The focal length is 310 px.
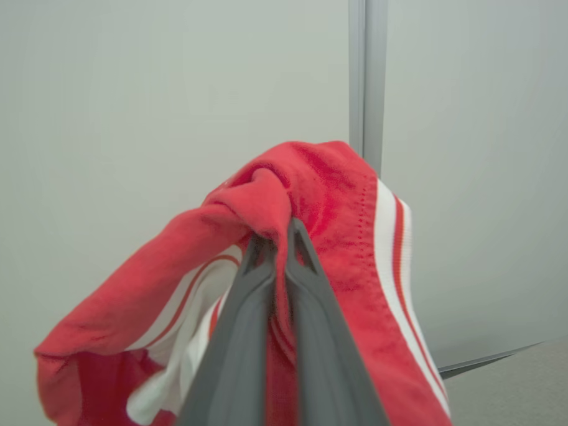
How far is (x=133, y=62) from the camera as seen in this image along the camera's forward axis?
478 millimetres

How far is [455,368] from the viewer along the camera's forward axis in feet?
2.69

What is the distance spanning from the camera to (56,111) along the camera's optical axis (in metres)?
0.48

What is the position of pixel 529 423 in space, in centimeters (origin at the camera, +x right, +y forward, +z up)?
(37.0, 43.9, -31.9)

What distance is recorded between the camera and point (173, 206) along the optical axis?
56.3 cm

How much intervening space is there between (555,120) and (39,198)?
3.344ft

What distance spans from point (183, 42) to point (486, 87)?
22.13 inches

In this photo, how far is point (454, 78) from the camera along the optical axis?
21.84 inches

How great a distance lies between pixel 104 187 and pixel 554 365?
885mm

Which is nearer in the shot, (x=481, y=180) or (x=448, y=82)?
(x=448, y=82)

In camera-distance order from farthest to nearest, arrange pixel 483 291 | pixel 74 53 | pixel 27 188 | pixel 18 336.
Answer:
pixel 483 291, pixel 18 336, pixel 27 188, pixel 74 53

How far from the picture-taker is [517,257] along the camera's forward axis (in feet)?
2.38

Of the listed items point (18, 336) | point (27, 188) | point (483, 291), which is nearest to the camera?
point (27, 188)

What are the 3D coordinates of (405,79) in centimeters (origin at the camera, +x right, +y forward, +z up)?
(22.1, 54.5, 24.4)

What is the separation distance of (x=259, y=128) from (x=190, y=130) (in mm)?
120

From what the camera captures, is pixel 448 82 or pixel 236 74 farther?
pixel 448 82

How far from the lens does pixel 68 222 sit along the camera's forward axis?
21.43 inches

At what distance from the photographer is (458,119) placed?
584mm

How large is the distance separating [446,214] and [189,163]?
1.779ft

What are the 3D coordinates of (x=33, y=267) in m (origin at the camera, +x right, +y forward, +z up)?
(-0.470, 0.561, -0.102)

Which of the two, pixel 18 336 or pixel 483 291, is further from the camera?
pixel 483 291

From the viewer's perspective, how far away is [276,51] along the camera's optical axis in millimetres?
504

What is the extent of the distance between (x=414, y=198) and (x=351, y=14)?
36.9 centimetres
